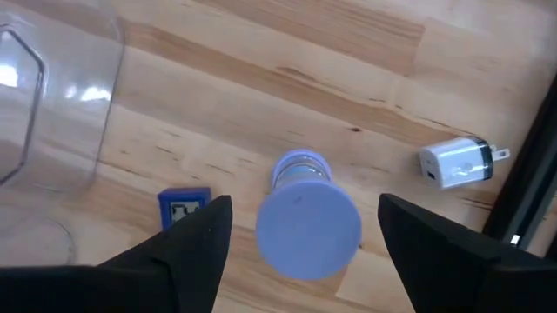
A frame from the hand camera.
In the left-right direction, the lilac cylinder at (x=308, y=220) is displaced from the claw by 0.1 cm left.
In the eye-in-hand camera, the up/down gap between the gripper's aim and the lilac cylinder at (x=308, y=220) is 0.7 cm down.
